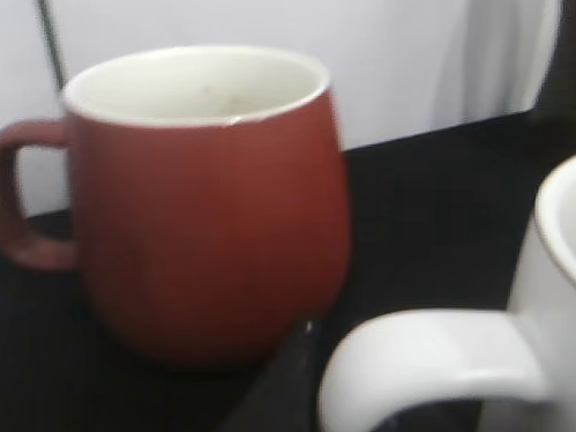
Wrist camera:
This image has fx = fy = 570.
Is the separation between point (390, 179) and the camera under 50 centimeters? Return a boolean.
True
